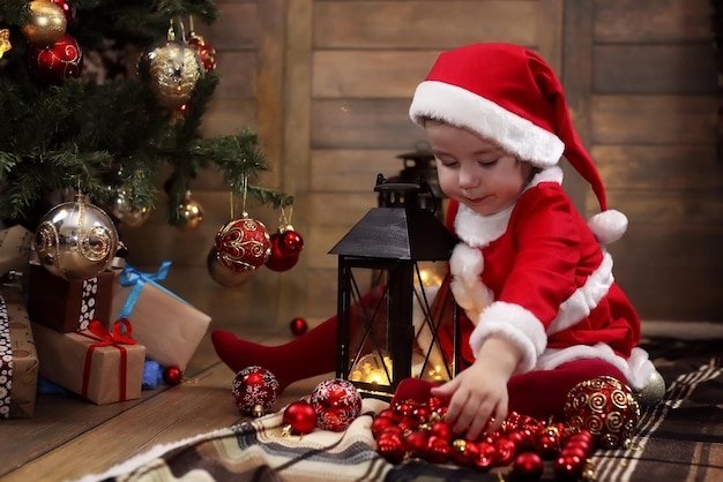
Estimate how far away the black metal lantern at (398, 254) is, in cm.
140.0
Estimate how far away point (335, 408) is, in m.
1.28
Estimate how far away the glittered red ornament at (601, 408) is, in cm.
122.5
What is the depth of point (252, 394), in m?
1.42
